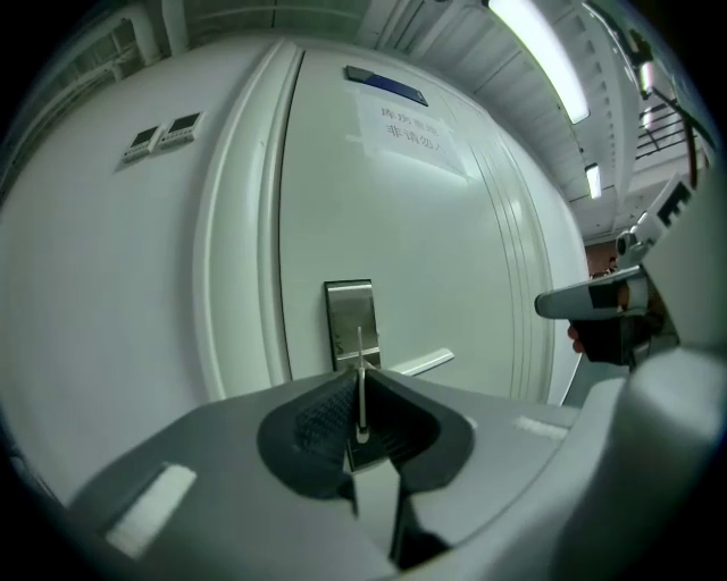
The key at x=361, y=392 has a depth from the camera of 9.8 cm.
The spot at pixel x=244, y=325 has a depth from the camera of 18.5 cm.
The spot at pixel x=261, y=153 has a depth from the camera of 20.9 cm.
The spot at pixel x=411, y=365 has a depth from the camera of 26.4 cm.
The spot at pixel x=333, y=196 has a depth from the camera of 24.7 cm.
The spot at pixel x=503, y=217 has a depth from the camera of 41.9 cm.
